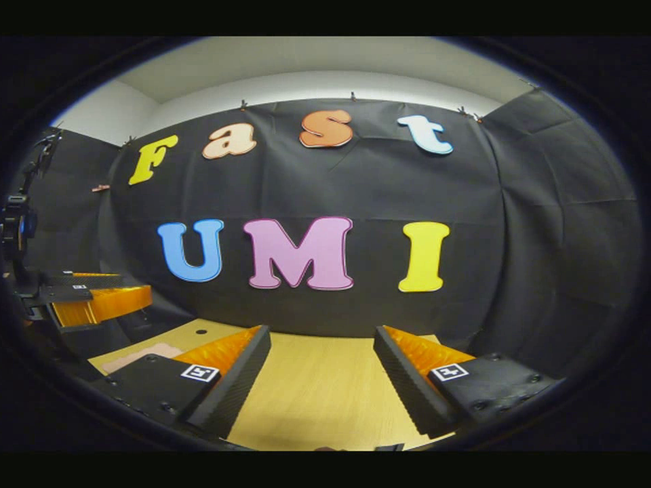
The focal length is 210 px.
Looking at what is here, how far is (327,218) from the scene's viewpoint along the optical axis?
2.214 feet

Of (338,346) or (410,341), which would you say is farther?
(338,346)

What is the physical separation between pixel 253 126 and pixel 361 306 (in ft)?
3.024

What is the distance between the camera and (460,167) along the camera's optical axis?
0.607 meters

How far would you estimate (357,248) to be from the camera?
26.87 inches

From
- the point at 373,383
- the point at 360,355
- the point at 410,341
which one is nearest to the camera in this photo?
the point at 410,341

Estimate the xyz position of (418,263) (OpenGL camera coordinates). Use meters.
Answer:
(0.330, -0.074, -0.668)

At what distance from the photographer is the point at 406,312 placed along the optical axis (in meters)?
0.697

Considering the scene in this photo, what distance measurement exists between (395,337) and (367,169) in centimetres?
65.0

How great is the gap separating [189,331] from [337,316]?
678mm

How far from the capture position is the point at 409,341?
11.1 centimetres

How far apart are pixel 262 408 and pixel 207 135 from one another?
1.131m

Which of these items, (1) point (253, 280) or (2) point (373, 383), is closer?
(2) point (373, 383)

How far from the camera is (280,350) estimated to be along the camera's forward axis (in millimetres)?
677

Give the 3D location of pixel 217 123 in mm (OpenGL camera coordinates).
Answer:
(-465, 632, -635)

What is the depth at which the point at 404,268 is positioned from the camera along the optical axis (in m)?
0.677

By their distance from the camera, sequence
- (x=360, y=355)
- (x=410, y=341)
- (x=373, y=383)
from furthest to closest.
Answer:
(x=360, y=355), (x=373, y=383), (x=410, y=341)

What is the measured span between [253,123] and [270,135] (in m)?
0.135

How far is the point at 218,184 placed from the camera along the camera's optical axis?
0.701 m

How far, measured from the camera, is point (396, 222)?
26.01 inches

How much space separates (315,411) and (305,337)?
421 mm

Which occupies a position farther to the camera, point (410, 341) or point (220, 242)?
point (220, 242)

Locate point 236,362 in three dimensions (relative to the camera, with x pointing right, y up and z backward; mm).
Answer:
(-47, -70, -83)
